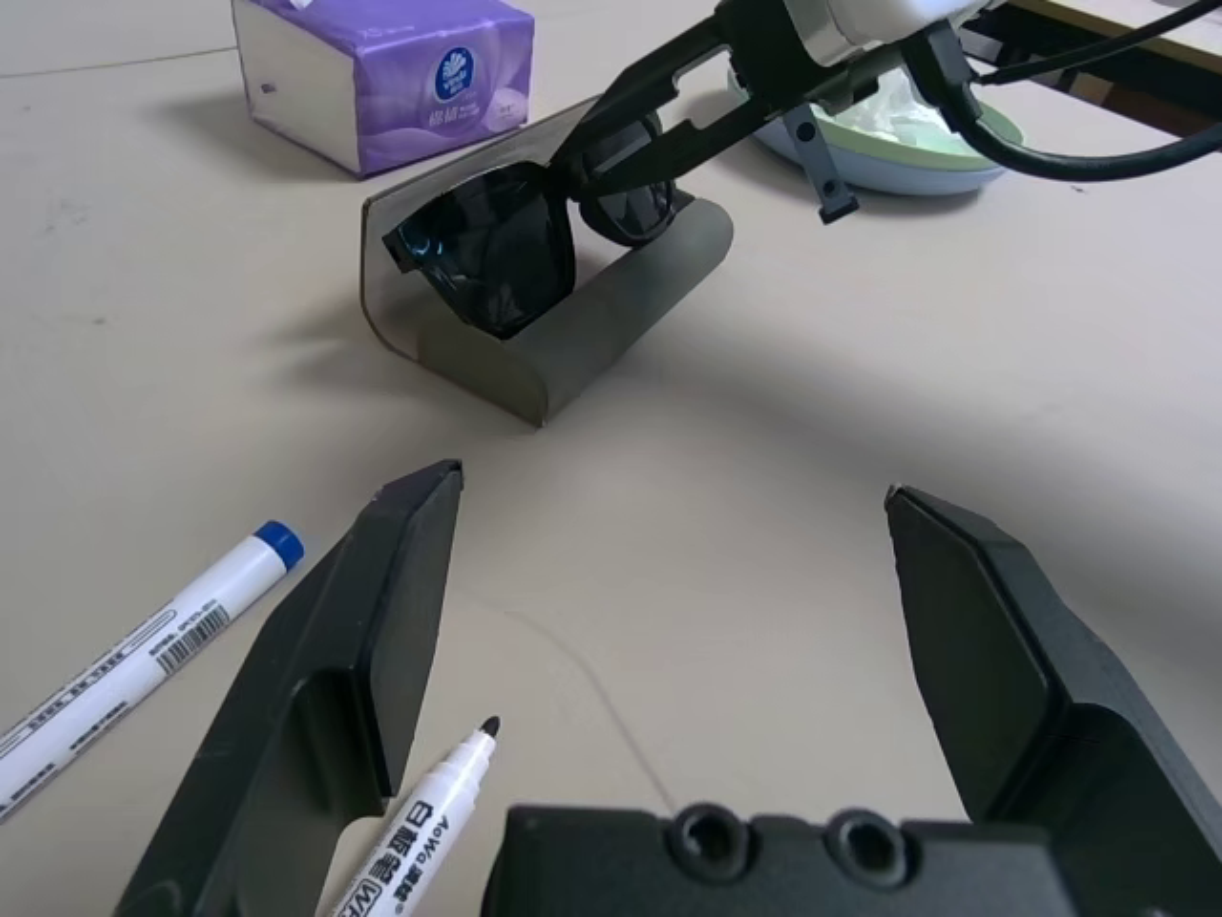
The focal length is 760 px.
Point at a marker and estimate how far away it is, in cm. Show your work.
Pixel: (83, 711)
Edge pixels: (119, 644), (155, 686)
Size in the image = √((155 − 119)² + (686 − 644)²) = 55 px
Physical size ≈ 1.3 cm
Distance from the camera = focal length × physical size ÷ size in the image = 760 × 1.3 ÷ 55 = 18.0 cm
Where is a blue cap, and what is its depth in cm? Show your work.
Pixel: (277, 535)
Edge pixels: (264, 524), (298, 560)
Size in the image = √((298 − 264)² + (560 − 524)²) = 50 px
Physical size ≈ 1.4 cm
Distance from the camera = focal length × physical size ÷ size in the image = 760 × 1.4 ÷ 50 = 21.3 cm
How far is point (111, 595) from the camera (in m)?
0.209
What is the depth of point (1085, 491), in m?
0.296
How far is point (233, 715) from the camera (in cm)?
7.2
